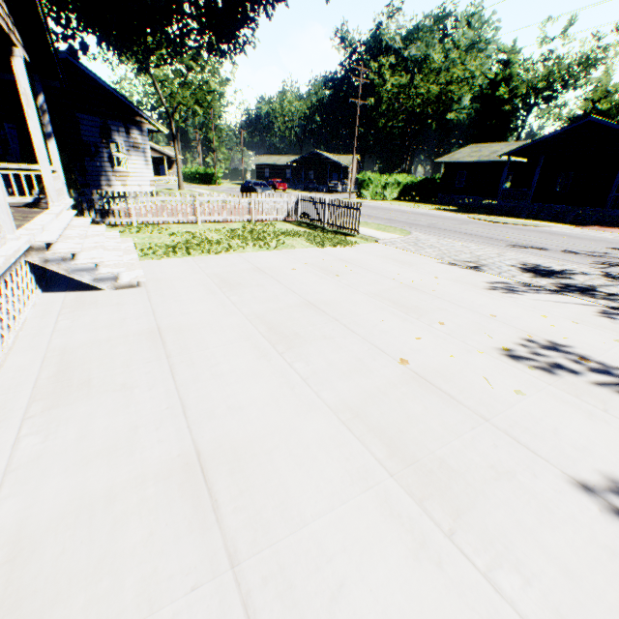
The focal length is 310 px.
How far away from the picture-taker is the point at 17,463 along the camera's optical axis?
2336mm

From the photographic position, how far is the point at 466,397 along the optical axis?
3.30 m

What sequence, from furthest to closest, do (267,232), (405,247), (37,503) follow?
1. (267,232)
2. (405,247)
3. (37,503)

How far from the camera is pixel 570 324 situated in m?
5.25

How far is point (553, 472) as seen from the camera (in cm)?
248

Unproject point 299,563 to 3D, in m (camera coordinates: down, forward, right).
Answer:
(1.49, 1.82, -0.06)

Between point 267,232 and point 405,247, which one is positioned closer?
point 405,247

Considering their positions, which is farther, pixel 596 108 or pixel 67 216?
pixel 596 108

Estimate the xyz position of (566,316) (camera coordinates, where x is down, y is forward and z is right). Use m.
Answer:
(0.13, 5.56, 4.62)

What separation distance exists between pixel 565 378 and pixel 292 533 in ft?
12.1

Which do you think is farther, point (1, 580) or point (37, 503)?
point (37, 503)

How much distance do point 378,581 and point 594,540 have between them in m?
1.48

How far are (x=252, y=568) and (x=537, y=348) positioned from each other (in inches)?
178

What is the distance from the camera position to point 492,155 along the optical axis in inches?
1251

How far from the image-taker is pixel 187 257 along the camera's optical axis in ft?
26.9

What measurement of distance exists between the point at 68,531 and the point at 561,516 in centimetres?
325

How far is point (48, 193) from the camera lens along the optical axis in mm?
8148

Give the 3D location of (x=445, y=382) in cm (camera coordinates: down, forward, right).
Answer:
(84, 354, 156)

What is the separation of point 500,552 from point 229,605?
163cm

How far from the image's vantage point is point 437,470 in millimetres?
2447

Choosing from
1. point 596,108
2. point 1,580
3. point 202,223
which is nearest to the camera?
point 1,580

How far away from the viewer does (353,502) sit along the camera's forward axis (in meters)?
2.17

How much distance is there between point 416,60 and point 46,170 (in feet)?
244
